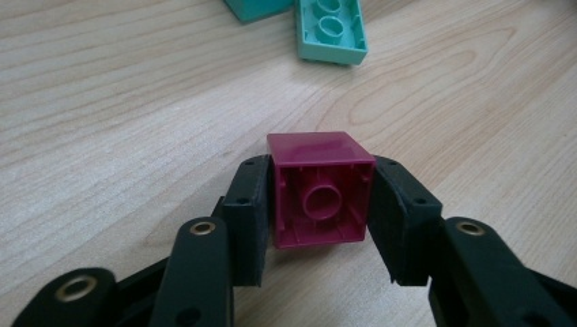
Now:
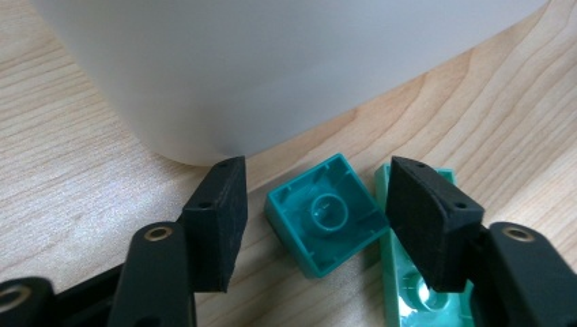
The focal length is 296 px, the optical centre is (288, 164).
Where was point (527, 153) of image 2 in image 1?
out of view
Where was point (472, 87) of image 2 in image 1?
out of view
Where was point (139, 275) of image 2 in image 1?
on the gripper
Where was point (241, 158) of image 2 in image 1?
on the gripper
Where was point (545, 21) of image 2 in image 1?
out of view
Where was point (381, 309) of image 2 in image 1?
[297, 51]
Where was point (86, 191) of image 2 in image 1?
out of view
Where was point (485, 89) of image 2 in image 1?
out of view
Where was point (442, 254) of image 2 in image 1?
on the gripper
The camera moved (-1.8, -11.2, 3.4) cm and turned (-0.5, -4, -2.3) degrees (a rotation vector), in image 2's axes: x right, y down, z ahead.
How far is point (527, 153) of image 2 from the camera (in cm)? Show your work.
In image 1: out of view, so can't triangulate
Depth by eye ≈ 15.3 cm
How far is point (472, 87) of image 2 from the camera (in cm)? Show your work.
In image 1: out of view, so can't triangulate
Depth by eye ≈ 16.4 cm
